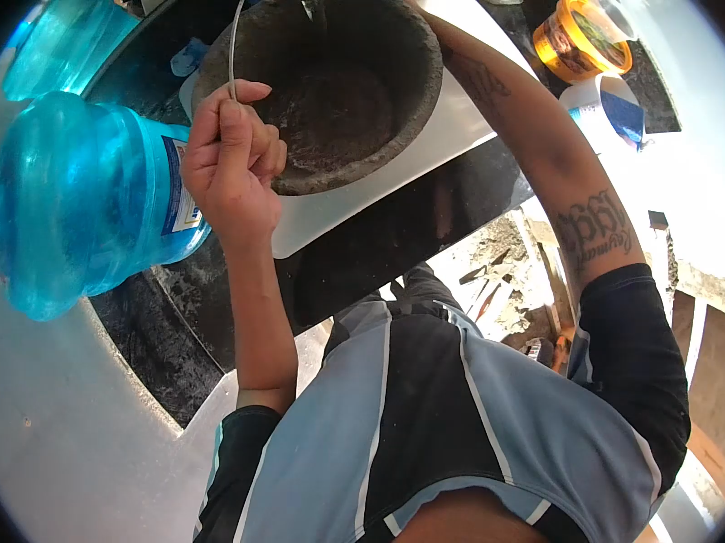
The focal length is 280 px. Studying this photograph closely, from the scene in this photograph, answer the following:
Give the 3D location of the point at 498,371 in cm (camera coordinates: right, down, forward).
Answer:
(13.5, 9.8, 24.0)

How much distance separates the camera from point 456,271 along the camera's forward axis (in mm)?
1391

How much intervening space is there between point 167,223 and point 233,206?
9.24 inches

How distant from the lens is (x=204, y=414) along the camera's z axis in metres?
0.430

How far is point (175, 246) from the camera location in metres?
0.383

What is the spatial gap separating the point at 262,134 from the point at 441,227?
0.604 meters

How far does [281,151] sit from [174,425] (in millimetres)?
462

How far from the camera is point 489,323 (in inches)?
56.00

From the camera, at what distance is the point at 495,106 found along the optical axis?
212 mm

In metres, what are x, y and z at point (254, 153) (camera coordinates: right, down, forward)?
(-0.075, -0.082, 0.172)

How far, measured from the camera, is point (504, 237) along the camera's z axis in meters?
1.353

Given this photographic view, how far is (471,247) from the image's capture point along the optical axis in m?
1.368

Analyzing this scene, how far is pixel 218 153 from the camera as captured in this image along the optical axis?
0.156m

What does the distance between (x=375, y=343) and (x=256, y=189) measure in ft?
0.868

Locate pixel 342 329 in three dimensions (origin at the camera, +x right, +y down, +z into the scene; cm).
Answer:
(-3.6, 10.2, 48.0)

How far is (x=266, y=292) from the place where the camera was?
260mm
